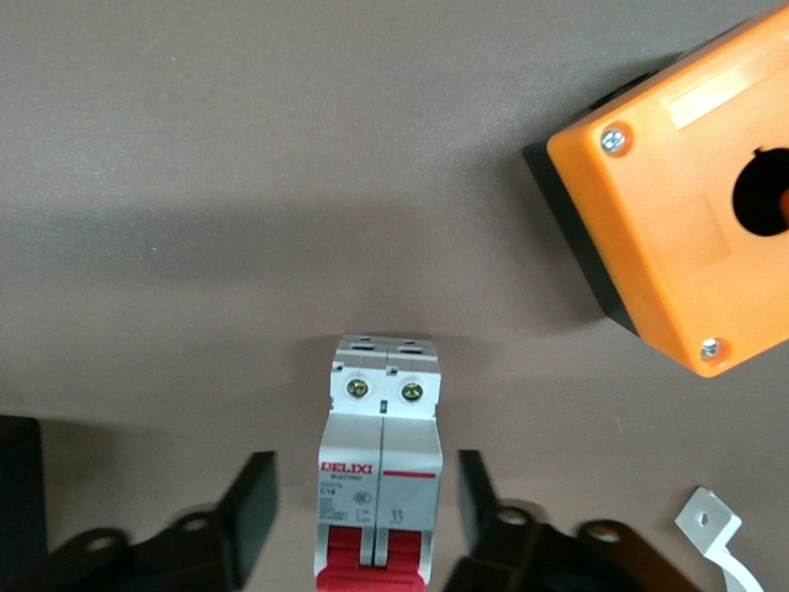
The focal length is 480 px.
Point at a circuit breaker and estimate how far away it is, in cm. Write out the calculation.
Pixel: (380, 461)
Edge pixels: (318, 462), (442, 467)
Size in pixels = √((442 − 318)² + (467 − 462)²) = 124 px
Physical size ≈ 3.6 cm
Depth = focal length × physical size ÷ size in pixels = 480 × 3.6 ÷ 124 = 13.9 cm
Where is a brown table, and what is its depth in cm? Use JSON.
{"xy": [247, 147], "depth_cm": 17.9}
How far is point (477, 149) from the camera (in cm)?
17.8
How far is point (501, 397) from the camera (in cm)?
20.1
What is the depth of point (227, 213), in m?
0.185
